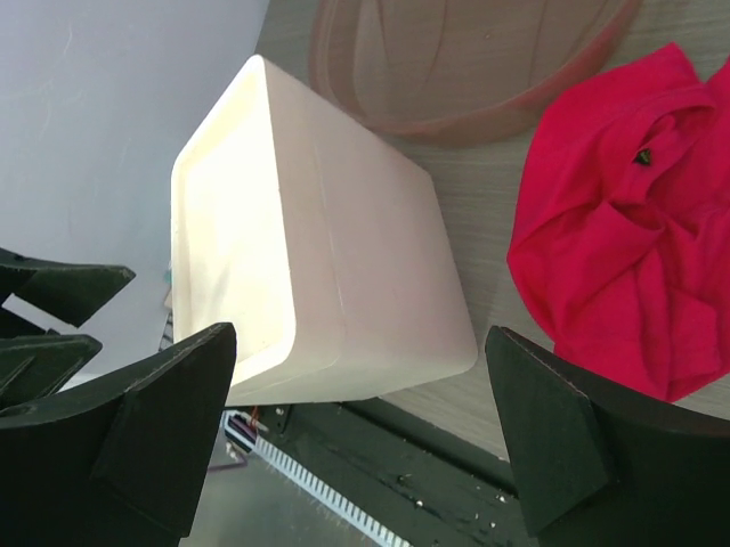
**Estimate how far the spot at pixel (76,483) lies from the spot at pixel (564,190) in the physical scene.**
0.417 m

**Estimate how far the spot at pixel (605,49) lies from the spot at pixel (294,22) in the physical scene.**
0.629 m

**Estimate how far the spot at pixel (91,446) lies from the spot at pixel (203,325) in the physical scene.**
0.368 m

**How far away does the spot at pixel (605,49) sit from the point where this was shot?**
0.404 m

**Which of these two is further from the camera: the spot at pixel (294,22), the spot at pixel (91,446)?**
The spot at pixel (294,22)

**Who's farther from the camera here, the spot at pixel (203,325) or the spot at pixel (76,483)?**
The spot at pixel (203,325)

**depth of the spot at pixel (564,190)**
0.403 m

